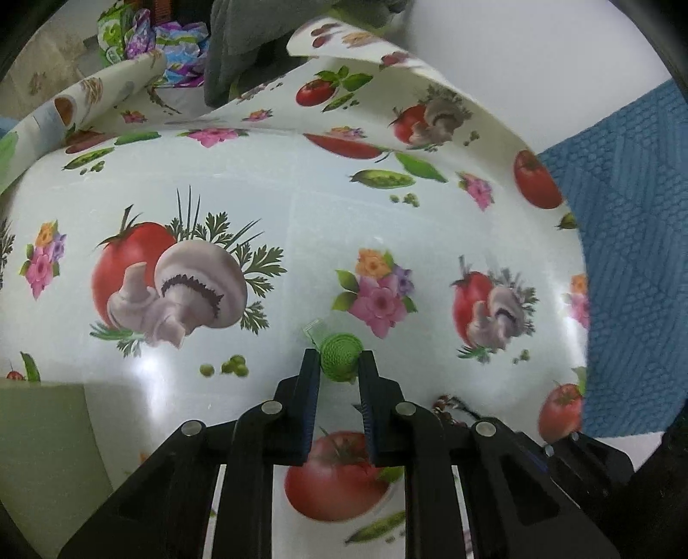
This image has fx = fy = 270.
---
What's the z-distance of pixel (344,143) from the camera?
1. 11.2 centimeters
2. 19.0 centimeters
2
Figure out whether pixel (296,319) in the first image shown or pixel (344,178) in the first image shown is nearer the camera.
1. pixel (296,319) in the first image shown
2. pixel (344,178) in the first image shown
1
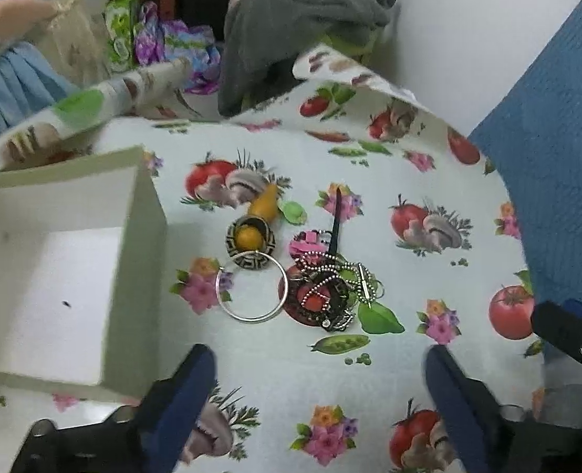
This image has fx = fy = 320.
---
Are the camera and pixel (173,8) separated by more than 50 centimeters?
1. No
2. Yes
2
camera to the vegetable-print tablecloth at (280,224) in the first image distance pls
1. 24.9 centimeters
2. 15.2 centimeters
2
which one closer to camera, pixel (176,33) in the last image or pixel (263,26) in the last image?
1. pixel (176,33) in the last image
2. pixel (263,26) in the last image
2
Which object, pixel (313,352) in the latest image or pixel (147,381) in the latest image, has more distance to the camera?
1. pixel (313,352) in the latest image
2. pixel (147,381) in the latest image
1
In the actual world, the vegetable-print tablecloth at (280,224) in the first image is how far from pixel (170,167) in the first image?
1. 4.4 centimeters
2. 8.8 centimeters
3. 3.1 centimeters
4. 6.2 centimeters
2
